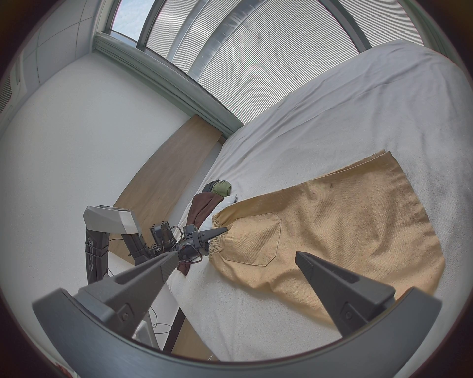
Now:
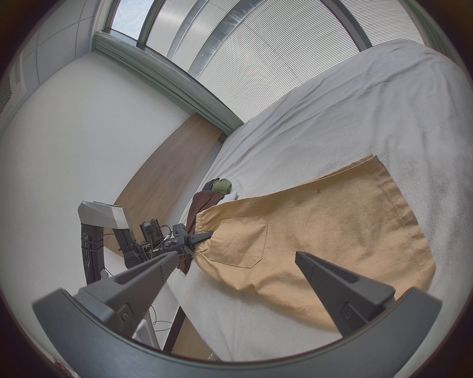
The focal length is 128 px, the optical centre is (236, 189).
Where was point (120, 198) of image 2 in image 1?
[119, 199]
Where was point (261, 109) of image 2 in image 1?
[261, 111]
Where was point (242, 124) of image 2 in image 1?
[241, 126]
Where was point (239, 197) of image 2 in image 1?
[240, 198]
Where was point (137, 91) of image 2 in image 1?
[138, 93]
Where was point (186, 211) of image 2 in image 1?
[186, 212]
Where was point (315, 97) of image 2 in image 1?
[314, 99]
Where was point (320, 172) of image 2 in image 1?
[319, 174]
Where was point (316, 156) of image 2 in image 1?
[316, 158]
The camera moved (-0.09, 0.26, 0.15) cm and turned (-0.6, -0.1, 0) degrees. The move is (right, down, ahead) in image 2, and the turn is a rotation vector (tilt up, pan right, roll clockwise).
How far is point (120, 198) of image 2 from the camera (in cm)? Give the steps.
Match in image 1: (119, 199)
Lens distortion: too large to triangulate
Depth ≈ 71.4 cm
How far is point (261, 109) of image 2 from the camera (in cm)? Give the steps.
Match in image 1: (261, 111)
Lens distortion: too large to triangulate
Depth ≈ 114.3 cm
